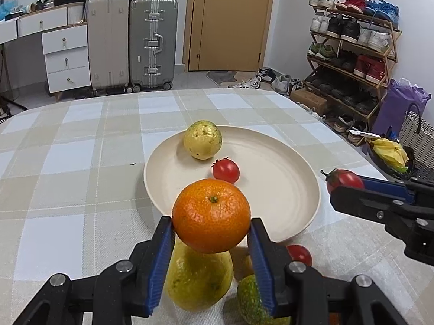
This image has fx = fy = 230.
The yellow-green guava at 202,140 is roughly 4.8 centimetres across.
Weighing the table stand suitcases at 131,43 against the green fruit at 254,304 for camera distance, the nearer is the green fruit.
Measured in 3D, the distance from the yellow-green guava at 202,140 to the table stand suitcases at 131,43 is 151.8 centimetres.
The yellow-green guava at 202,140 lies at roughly 27.0 centimetres from the camera.
